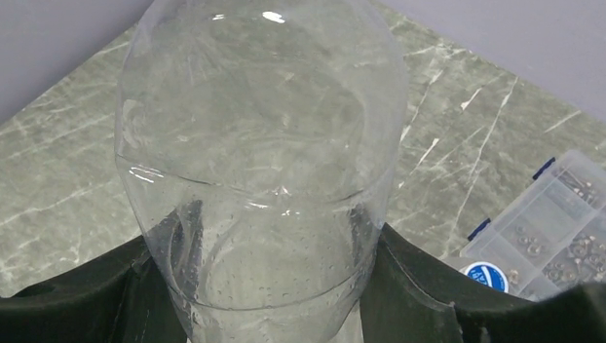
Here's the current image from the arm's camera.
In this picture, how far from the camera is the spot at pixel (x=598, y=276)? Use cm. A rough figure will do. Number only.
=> 45
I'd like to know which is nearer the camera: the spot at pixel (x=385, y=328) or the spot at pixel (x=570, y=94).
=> spot at pixel (x=385, y=328)
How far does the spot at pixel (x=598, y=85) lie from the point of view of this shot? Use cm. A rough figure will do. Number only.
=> 54
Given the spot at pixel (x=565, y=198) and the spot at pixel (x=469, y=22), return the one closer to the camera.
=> spot at pixel (x=565, y=198)
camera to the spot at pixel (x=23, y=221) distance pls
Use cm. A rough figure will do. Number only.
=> 54
